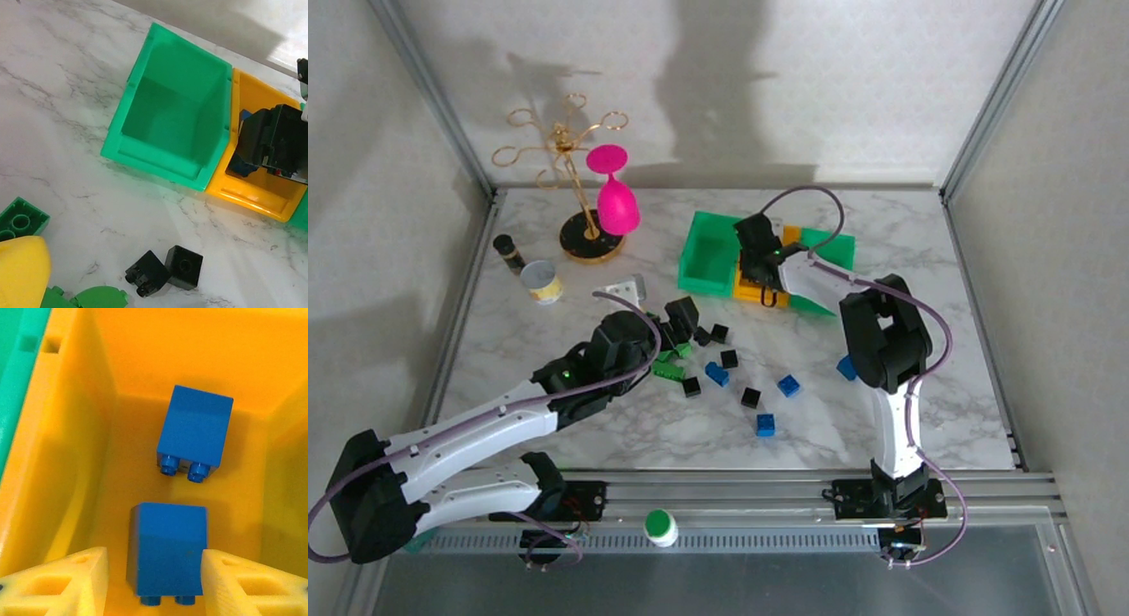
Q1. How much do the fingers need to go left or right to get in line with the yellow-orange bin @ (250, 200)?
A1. 5.7 cm to the right to line up with the yellow-orange bin @ (250, 200).

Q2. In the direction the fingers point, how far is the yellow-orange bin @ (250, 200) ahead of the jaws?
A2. 22.6 cm more.

